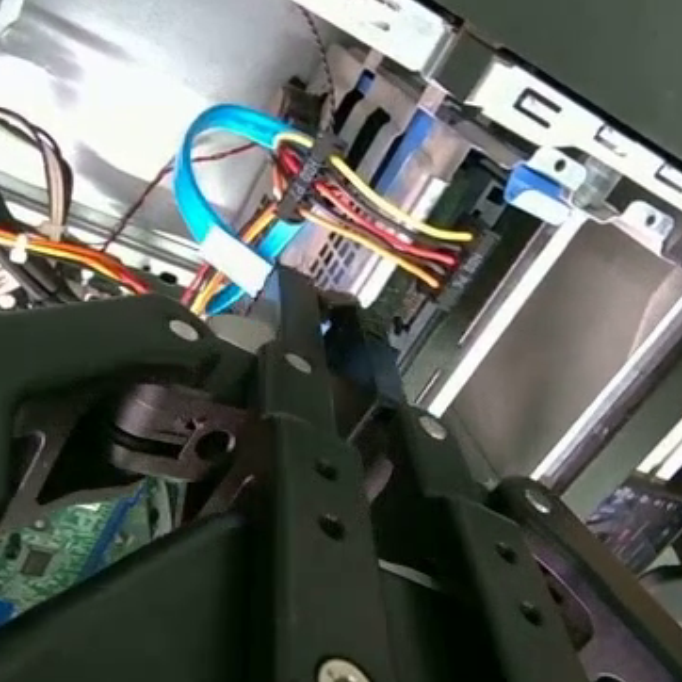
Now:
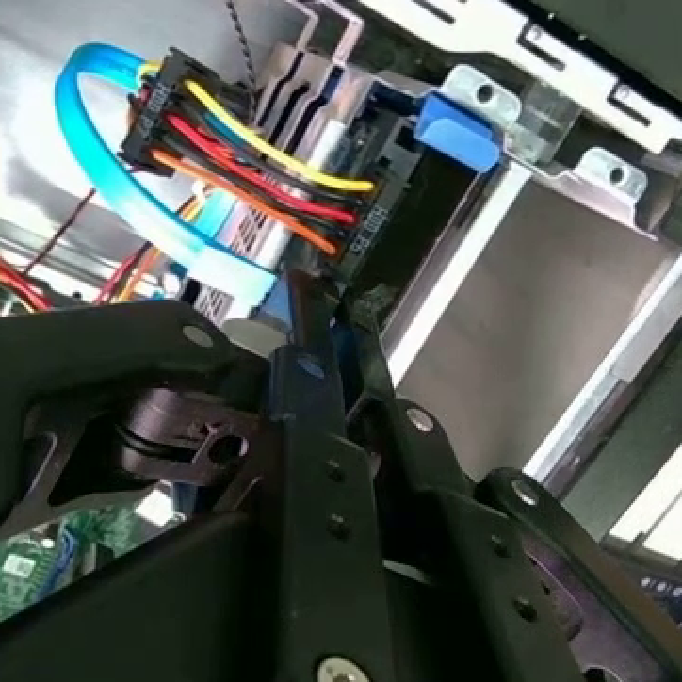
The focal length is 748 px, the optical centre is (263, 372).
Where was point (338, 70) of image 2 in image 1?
[422, 115]
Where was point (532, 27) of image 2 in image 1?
[606, 127]
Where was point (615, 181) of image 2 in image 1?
[649, 224]
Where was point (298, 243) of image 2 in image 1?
[400, 276]
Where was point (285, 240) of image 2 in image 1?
[388, 272]
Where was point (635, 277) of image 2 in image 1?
[653, 284]
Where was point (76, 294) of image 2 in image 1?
[144, 267]
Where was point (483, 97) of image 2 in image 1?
[558, 167]
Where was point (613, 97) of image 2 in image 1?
[658, 173]
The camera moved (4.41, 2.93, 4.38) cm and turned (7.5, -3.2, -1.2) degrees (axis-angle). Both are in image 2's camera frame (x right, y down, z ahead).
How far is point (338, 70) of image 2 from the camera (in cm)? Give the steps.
Match in image 1: (422, 115)
Lens distortion: small
Corrected for the turn = (422, 115) rotated by (-7.5, 3.2, 1.2) degrees = (464, 221)
Parallax in y = 221 - 70 = 151 px
Pixels from centre = 221 - 372 = -151 px
Depth = (focal length * move down - pixels from centre * move ahead) / parallax = (748 * 2.93 - (-151) * 4.38) / 151 = (2191.64 - (-661.38)) / 151 = 2853.02 / 151 = 18.9 cm
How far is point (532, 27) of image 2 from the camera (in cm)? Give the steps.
Match in image 1: (606, 127)
Lens distortion: small
Corrected for the turn = (606, 127) rotated by (-7.5, 3.2, 1.2) degrees = (650, 234)
Parallax in y = 234 - 27 = 207 px
Pixels from centre = 234 - 372 = -138 px
Depth = (focal length * move down - pixels from centre * move ahead) / parallax = (748 * 2.93 - (-138) * 4.38) / 207 = (2191.64 - (-604.44)) / 207 = 2796.08 / 207 = 13.5 cm
